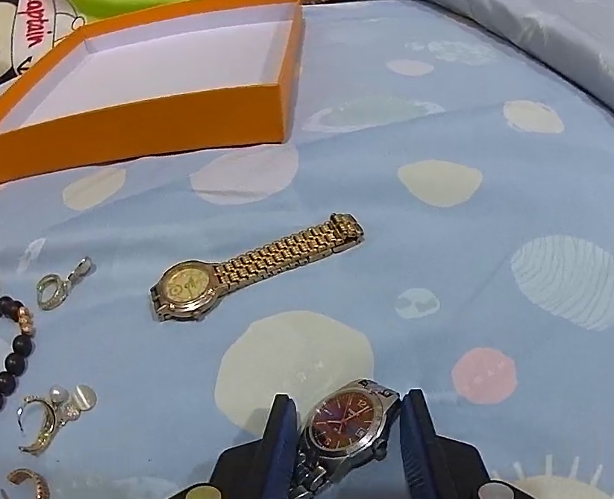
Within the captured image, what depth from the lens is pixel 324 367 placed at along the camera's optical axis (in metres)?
0.136

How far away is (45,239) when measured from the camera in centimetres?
18.6

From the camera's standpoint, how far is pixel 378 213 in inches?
7.06

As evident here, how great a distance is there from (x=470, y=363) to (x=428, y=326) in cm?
1.8

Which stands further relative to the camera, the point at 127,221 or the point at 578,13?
the point at 578,13

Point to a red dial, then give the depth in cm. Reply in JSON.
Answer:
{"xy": [348, 437], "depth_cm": 11.5}

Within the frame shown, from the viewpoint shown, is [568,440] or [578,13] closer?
[568,440]

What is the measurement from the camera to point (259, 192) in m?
0.194

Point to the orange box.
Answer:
[139, 94]

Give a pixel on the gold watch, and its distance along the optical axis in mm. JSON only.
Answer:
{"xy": [258, 269], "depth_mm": 163}

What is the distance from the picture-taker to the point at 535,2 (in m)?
0.296

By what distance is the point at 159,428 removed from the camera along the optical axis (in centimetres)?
12.5

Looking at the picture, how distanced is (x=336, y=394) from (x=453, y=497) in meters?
0.057

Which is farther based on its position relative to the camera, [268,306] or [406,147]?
[406,147]

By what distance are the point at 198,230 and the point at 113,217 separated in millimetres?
44

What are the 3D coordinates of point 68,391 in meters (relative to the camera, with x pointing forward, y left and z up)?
(0.136, 0.082, -0.045)

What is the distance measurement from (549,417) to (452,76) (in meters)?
0.219

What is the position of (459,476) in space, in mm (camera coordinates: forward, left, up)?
(77, -29, -43)

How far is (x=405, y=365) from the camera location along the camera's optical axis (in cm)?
13.3

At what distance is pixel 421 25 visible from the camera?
0.342 metres
